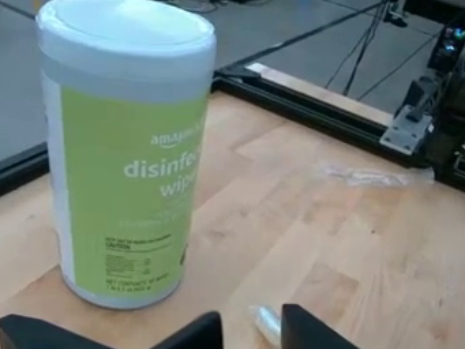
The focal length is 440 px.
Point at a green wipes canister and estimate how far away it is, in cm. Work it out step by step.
Position in the image: (126, 147)
Edge pixels: (49, 156), (201, 143)
Apparent size = sqrt((201 - 49)^2 + (156 - 143)^2) = 153 px
Actual size: about 10.1 cm
Distance = focal length * actual size / apparent size = 440 * 10.1 / 153 = 29.0 cm
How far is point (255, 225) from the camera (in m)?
0.496
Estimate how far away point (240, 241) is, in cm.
46.9
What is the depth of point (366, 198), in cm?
58.5
